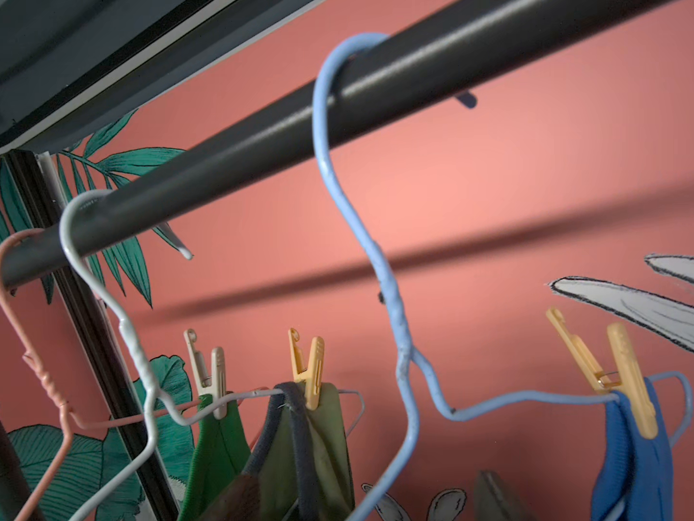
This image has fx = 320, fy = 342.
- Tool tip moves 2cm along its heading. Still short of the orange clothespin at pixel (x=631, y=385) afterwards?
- Yes.
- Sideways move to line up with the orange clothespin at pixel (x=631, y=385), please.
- Right by 11.6cm.
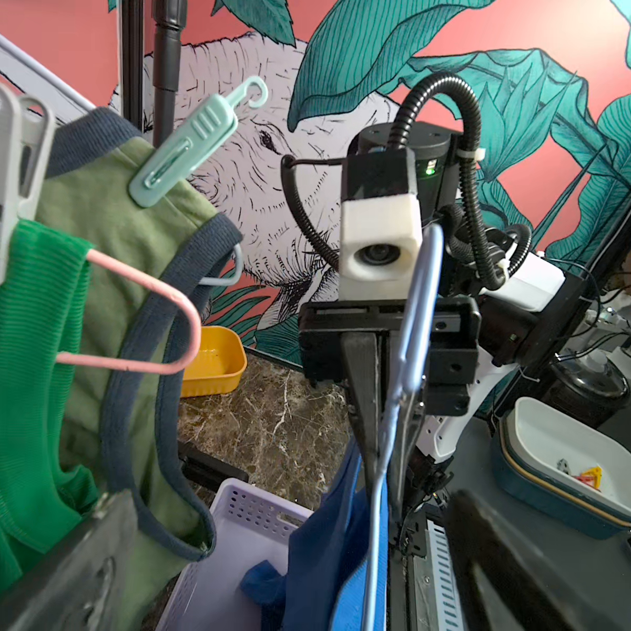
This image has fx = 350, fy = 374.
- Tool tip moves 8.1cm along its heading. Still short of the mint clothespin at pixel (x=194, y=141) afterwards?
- Yes.
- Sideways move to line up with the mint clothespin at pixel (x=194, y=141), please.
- Left by 3.9cm.
